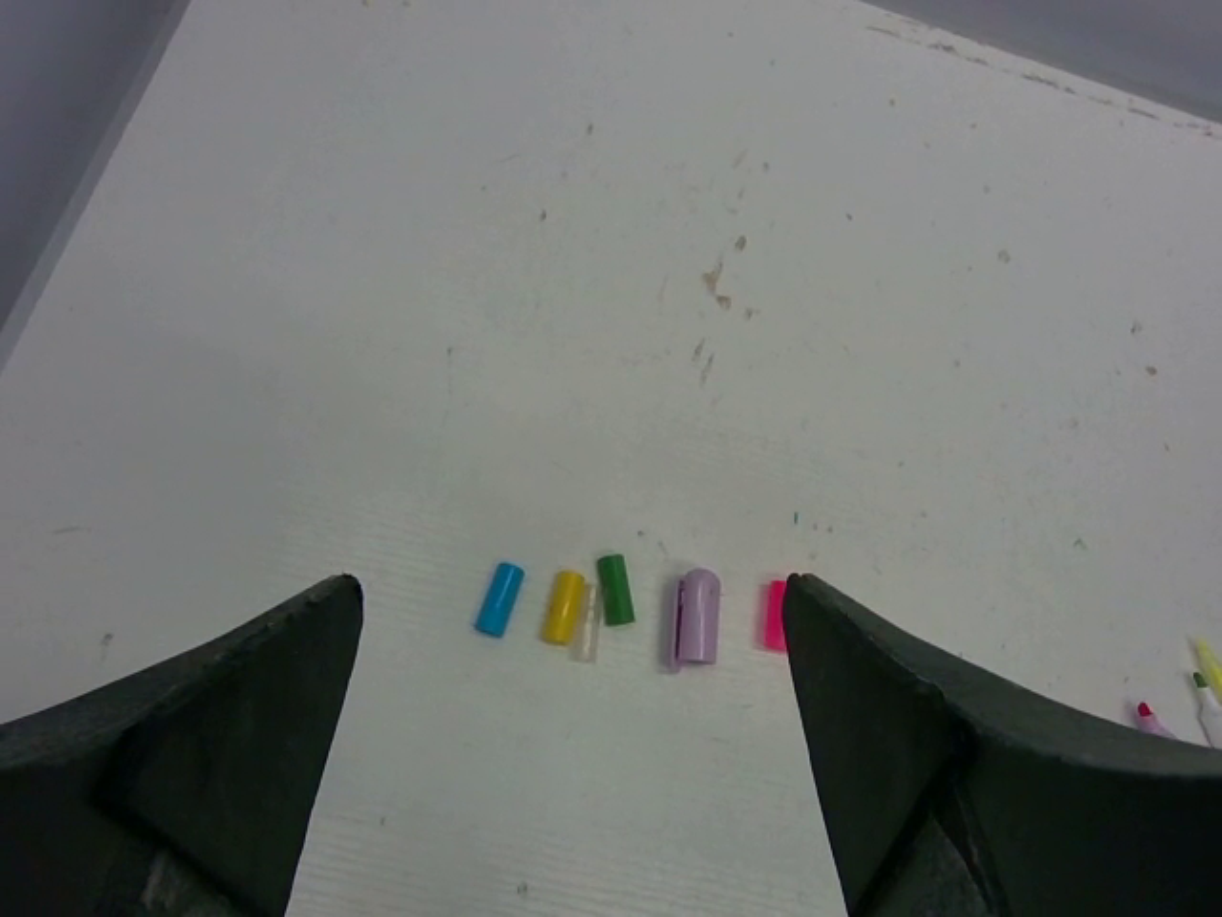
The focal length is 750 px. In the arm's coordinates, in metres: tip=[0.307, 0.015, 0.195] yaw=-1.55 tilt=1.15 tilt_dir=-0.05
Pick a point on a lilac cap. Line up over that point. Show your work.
Lilac cap: pixel (697, 597)
Where the gripper would land: (529, 646)
Offset right in the picture ≈ 0.070 m
Offset up in the picture ≈ 0.021 m
Picture right, in the arm's axes = (cos(yaw), sin(yaw)) = (cos(-1.55), sin(-1.55)) = (0.021, -1.000)
Picture up, in the arm's axes = (-sin(yaw), cos(yaw)) = (1.000, 0.021)
Move = offset right × picture right + offset up × picture up = 0.070 × (0.021, -1.000) + 0.021 × (1.000, 0.021) = (0.022, -0.070) m
Target = tip + move = (0.307, 0.015) + (0.022, -0.070) = (0.329, -0.055) m
Distance to move = √(0.022² + (-0.070)²) = 0.073 m
Lined up already (within 0.02 m)? 0.073 ≥ 0.02, so no
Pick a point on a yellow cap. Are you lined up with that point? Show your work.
Yellow cap: pixel (569, 583)
Where the gripper would land: (529, 646)
Offset right in the picture ≈ 0.017 m
Offset up in the picture ≈ 0.027 m
Picture right, in the arm's axes = (cos(yaw), sin(yaw)) = (cos(-1.55), sin(-1.55)) = (0.021, -1.000)
Picture up, in the arm's axes = (-sin(yaw), cos(yaw)) = (1.000, 0.021)
Move = offset right × picture right + offset up × picture up = 0.017 × (0.021, -1.000) + 0.027 × (1.000, 0.021) = (0.027, -0.016) m
Target = tip + move = (0.307, 0.015) + (0.027, -0.016) = (0.334, -0.001) m
Distance to move = √(0.027² + (-0.016)²) = 0.031 m
Lined up (within 0.02 m)? 0.031 ≥ 0.02, so no
